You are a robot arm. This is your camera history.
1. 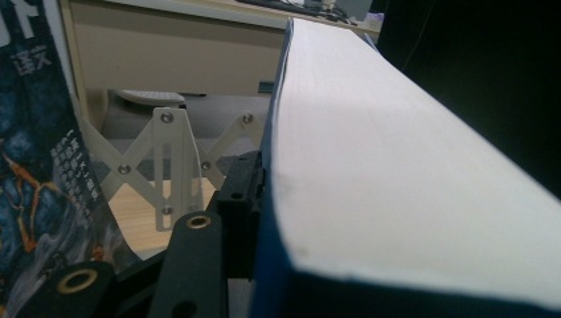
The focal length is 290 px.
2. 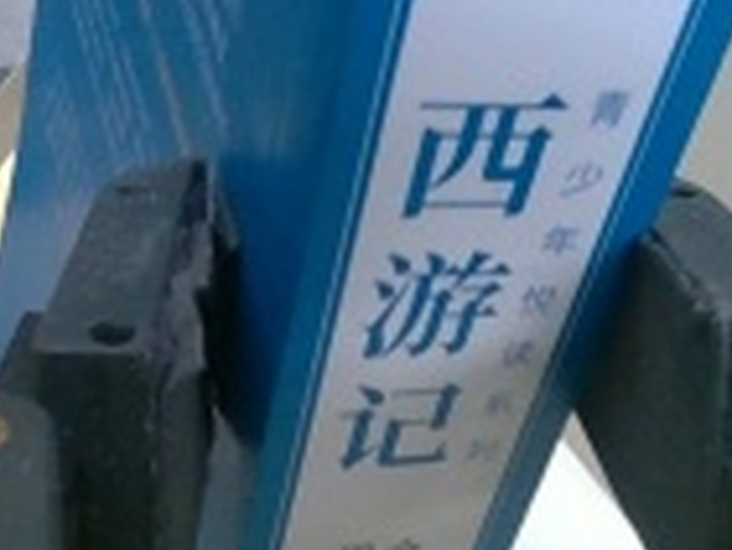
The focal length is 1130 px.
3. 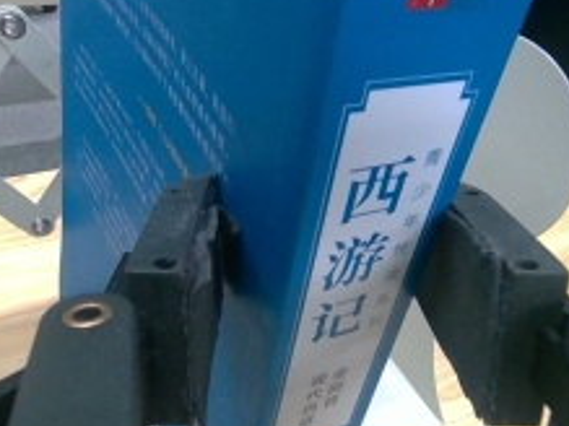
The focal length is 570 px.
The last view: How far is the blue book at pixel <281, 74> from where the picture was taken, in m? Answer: Relative to the camera, the blue book at pixel <281, 74> sits at a depth of 0.07 m.
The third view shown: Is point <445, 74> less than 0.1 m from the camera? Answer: Yes.
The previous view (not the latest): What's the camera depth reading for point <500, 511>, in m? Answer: Measured from the camera, point <500, 511> is 0.10 m away.
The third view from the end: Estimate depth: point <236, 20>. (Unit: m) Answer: The camera depth at point <236, 20> is 1.26 m.
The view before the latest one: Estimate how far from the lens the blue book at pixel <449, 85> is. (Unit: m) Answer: As far as I can tell, the blue book at pixel <449, 85> is 0.07 m from the camera.
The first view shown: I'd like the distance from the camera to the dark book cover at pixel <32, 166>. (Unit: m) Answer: The camera's distance to the dark book cover at pixel <32, 166> comes out to 0.15 m.
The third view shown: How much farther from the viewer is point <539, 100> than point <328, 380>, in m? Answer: Along the optical axis, point <539, 100> is offset behind point <328, 380> by 0.09 m.
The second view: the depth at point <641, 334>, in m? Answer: The distance between the lens and point <641, 334> is 0.09 m.
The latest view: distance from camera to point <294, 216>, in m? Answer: The camera is separated from point <294, 216> by 0.07 m.
